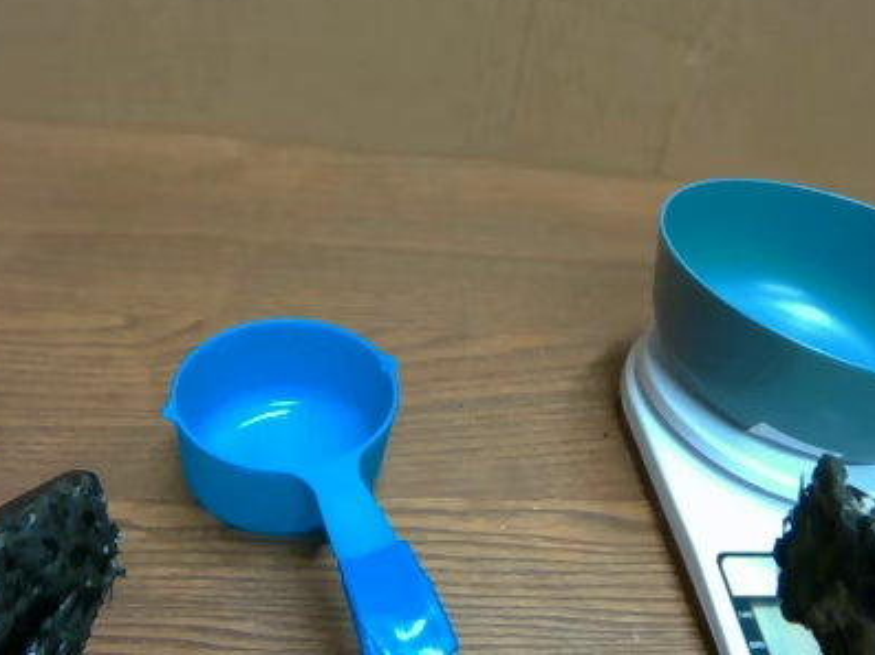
Prompt: What's the forward offset of the blue scoop at column 283, row 398 from the fingertips along the tool axis in cm? Digits only.
Response: 19.2

Prompt: I need the distance between the fingertips and the scale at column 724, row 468. (in cm) Digits only.
Response: 25.1

Prompt: For alignment with the bowl at column 843, row 327, what lateral step should the arm take in cm?
Response: 20.6 right

Prompt: What's the along-axis gap between the gripper tips and the bowl at column 843, row 327 in cm? Digits only.
Response: 26.1

Prompt: Do we move right or left to line up with the blue scoop at column 283, row 398?
Response: left

